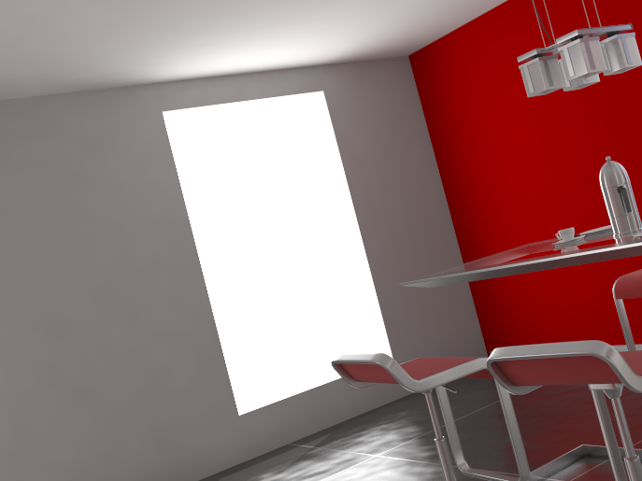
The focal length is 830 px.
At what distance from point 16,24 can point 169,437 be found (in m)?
2.71

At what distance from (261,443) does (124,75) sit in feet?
8.43

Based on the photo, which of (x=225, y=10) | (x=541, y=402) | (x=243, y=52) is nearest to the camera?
(x=225, y=10)

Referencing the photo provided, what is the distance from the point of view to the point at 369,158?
6422 mm

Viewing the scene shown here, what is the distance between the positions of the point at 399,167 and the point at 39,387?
3.09 meters

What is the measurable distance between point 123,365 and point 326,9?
252cm

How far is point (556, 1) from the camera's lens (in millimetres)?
5353

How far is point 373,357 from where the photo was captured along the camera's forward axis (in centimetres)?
266

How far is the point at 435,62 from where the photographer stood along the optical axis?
6.49m

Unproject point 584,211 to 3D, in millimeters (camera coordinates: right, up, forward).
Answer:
(1794, 196, 5541)

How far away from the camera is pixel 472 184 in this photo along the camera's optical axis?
6435 millimetres

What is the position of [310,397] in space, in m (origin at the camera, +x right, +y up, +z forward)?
(-0.07, -1.10, 5.89)

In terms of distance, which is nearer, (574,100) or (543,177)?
(574,100)

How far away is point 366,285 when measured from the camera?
6364mm

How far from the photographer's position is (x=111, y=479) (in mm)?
5157

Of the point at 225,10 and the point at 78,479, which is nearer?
the point at 225,10

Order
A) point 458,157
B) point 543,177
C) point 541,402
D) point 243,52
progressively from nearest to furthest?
point 541,402, point 243,52, point 543,177, point 458,157

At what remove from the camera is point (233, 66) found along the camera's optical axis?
18.7 feet

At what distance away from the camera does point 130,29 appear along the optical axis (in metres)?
4.39

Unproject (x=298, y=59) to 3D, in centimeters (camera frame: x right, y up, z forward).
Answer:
(-16, 131, 595)

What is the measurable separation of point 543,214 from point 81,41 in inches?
131

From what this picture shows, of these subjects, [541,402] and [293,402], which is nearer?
[541,402]

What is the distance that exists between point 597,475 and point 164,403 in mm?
2867
